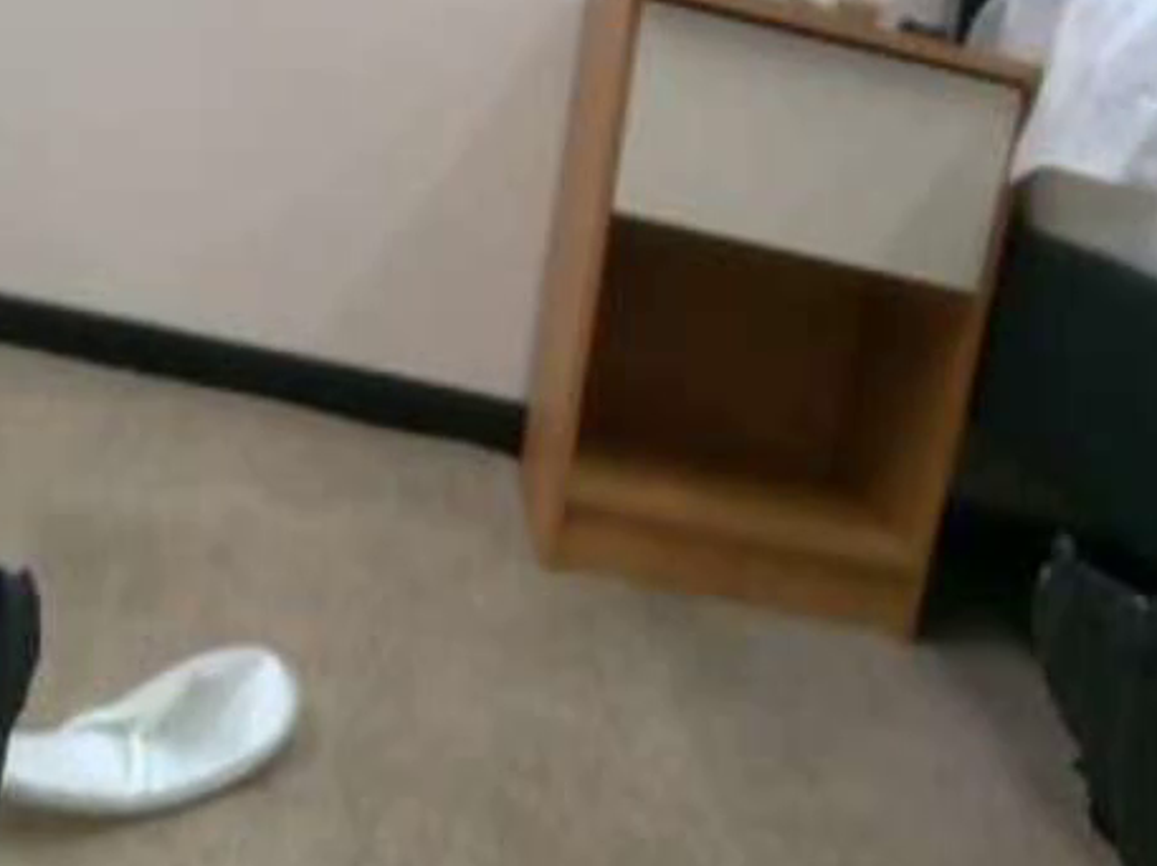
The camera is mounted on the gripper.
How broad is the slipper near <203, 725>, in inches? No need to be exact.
I'd put it at 3 in.
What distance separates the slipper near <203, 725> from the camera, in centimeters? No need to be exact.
It's roughly 83 cm from the lens.
